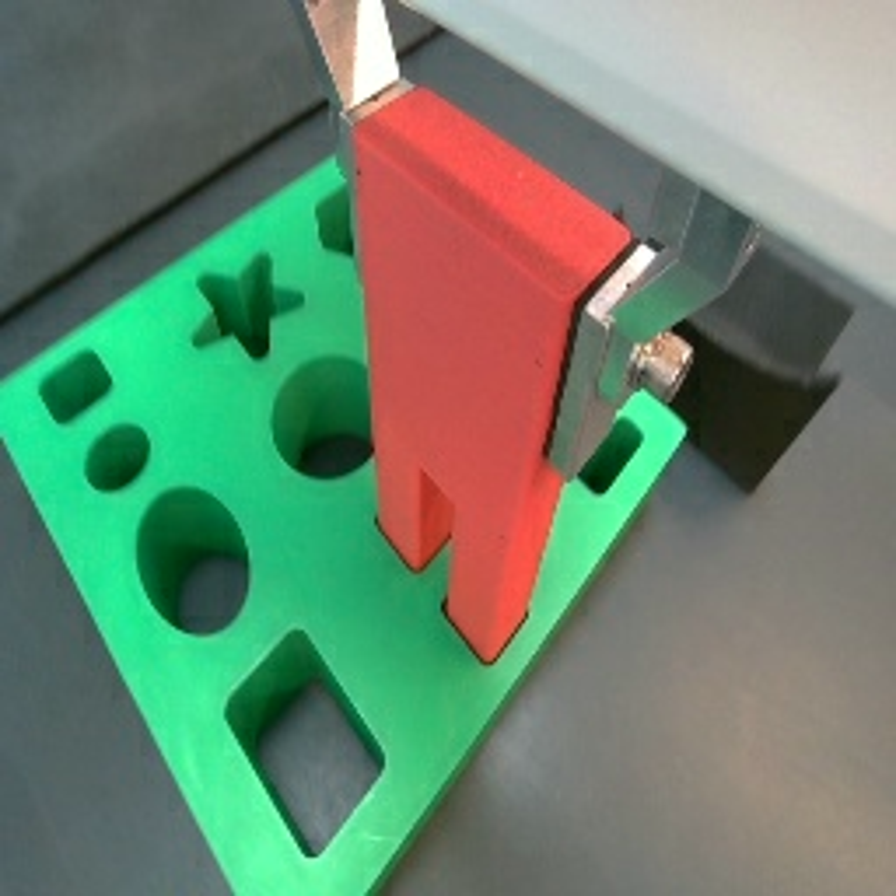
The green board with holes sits 23 cm from the camera.
